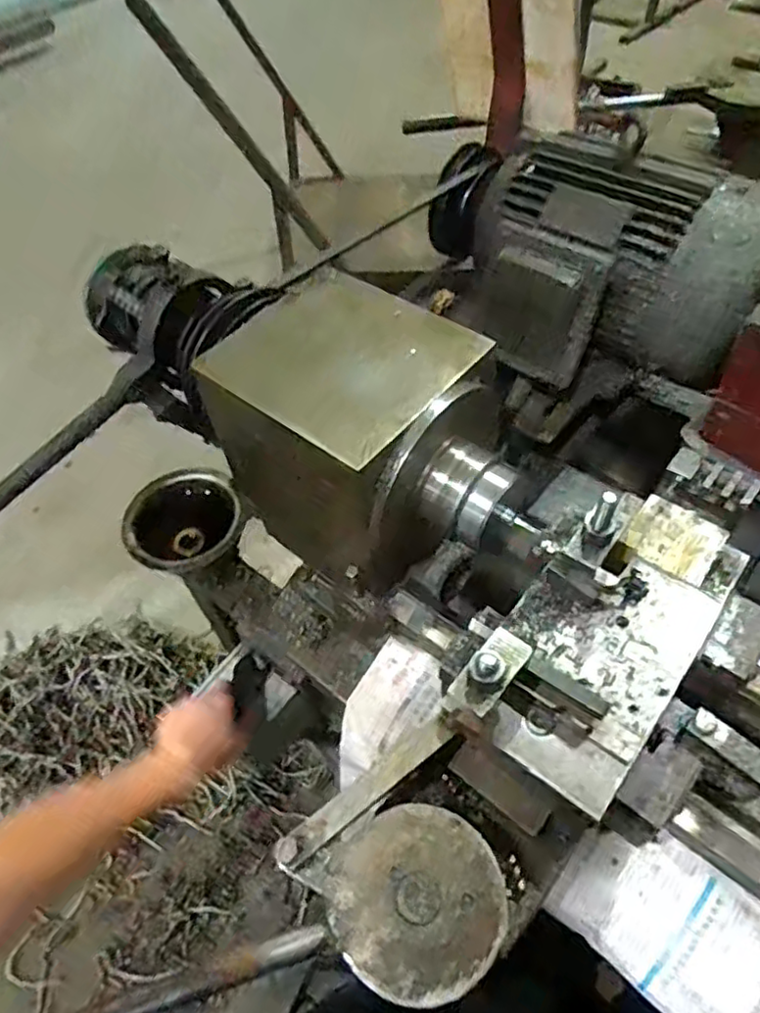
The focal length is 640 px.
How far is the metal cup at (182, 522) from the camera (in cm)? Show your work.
Endpoints: (122, 520), (243, 520)
Physical span ≈ 13.6 cm
Span in pixels = 243 - 122 = 121 px
Depth = focal length · physical span / span in pixels = 640 · 13.6 / 121 = 71.9 cm
